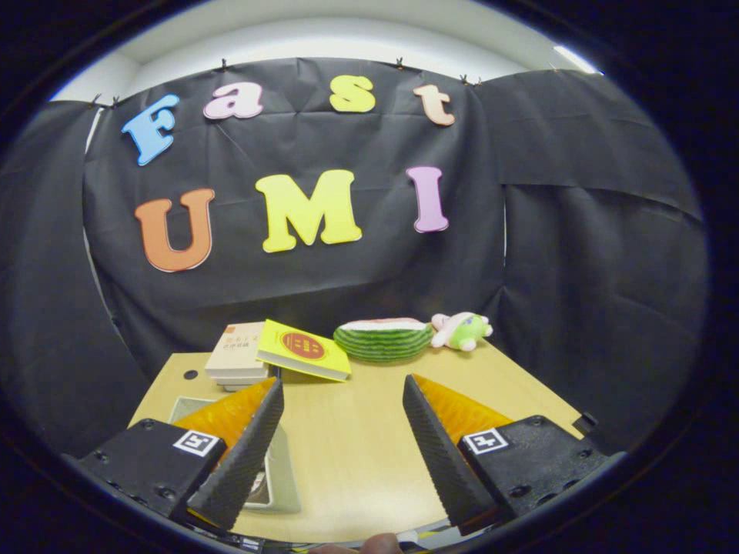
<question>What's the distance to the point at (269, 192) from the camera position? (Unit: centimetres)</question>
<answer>About 77.6 cm.</answer>
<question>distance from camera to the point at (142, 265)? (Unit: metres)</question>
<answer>About 0.667 m.</answer>
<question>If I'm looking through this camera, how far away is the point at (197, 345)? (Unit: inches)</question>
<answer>About 31.5 in.</answer>
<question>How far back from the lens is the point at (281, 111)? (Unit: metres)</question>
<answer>About 0.686 m.</answer>
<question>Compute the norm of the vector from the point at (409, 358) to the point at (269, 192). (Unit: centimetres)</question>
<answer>About 78.8 cm.</answer>
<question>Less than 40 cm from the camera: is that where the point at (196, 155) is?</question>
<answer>No.</answer>
